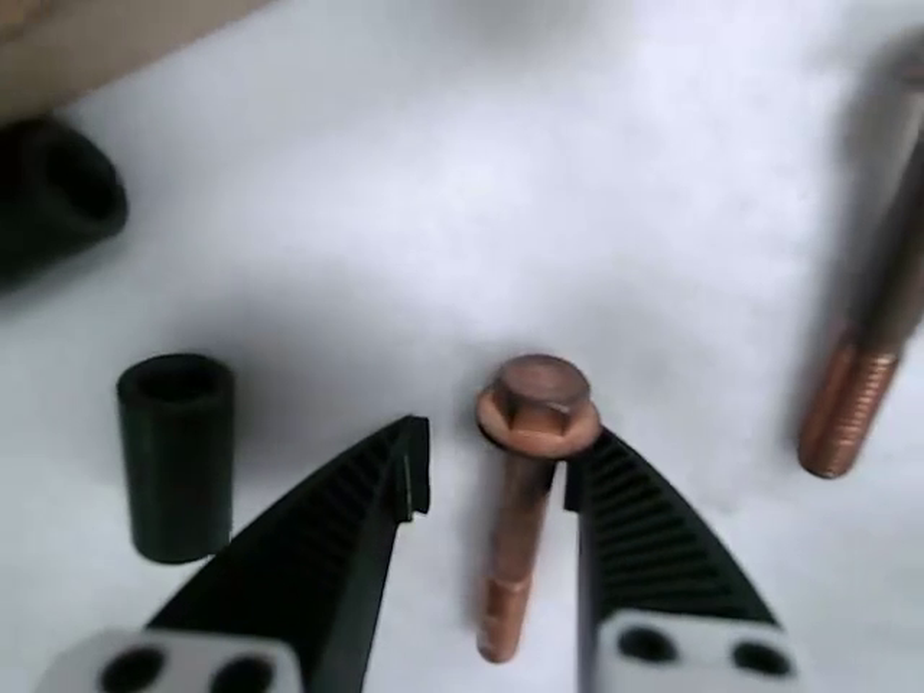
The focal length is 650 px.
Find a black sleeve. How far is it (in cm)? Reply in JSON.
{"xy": [178, 454], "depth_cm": 10.7}
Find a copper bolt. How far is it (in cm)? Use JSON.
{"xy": [523, 491], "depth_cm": 11.5}
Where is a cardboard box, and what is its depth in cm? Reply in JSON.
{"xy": [88, 38], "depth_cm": 8.5}
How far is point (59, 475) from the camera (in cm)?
12.8
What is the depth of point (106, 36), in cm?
8.6
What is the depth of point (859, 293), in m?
0.104
